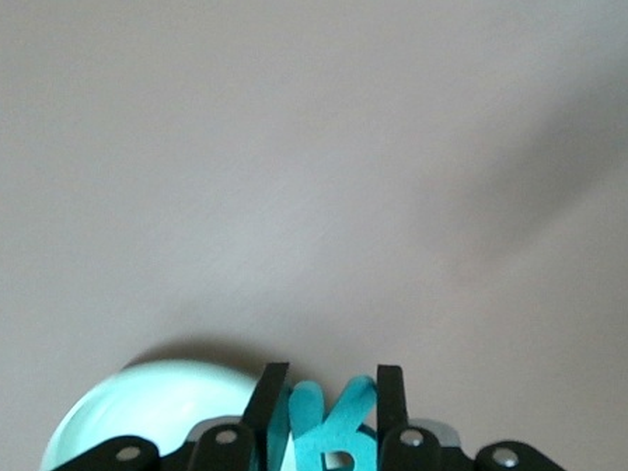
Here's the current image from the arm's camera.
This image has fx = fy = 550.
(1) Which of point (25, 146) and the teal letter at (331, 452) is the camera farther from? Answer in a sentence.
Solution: Of point (25, 146) and the teal letter at (331, 452), the more distant from the viewpoint is point (25, 146).
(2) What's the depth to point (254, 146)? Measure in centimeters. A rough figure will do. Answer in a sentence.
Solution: Relative to the camera, point (254, 146) sits at a depth of 31 centimeters.
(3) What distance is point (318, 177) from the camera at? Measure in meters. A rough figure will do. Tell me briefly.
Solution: Looking through the camera, point (318, 177) is about 0.30 meters away.
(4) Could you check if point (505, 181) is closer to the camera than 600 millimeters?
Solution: Yes
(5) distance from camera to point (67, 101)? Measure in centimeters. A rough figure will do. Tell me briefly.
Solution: Point (67, 101) appears at a camera distance of 33 centimeters.
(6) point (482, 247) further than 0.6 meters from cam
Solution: No
